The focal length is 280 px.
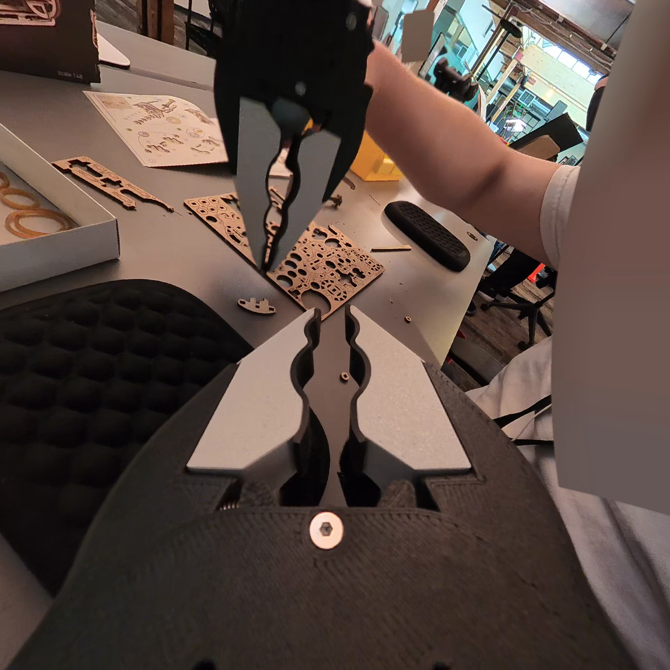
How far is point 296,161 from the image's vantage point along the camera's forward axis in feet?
0.60

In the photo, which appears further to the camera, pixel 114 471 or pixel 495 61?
pixel 495 61

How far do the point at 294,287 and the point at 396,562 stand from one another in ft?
0.80

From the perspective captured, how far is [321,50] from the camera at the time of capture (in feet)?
0.52

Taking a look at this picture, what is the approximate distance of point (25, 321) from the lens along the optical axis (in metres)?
0.14

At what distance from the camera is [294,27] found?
0.15 m

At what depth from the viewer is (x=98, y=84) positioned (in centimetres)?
33.7

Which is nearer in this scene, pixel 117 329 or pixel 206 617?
pixel 206 617

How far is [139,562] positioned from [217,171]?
0.39 metres

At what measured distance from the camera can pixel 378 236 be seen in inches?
17.46

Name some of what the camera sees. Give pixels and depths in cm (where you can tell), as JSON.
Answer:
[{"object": "punched-out wooden sheet", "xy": [333, 268], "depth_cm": 32.1}, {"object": "yellow box", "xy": [377, 163], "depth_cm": 54.8}, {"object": "printed sheet", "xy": [163, 134], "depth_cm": 32.0}, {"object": "slotted wooden strip", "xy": [109, 181], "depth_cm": 24.7}, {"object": "tiny wooden ring", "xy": [344, 376]}, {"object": "grey table", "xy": [174, 250], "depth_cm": 23.3}]

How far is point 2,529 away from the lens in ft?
0.33

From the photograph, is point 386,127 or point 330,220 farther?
point 330,220

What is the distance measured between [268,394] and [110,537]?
1.69 inches

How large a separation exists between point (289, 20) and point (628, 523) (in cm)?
36.2

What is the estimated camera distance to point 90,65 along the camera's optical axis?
0.32 metres

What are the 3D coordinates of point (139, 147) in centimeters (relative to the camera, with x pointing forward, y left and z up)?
(29.4, 20.5, 19.6)

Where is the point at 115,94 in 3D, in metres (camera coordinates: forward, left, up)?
(0.329, 0.257, 0.281)
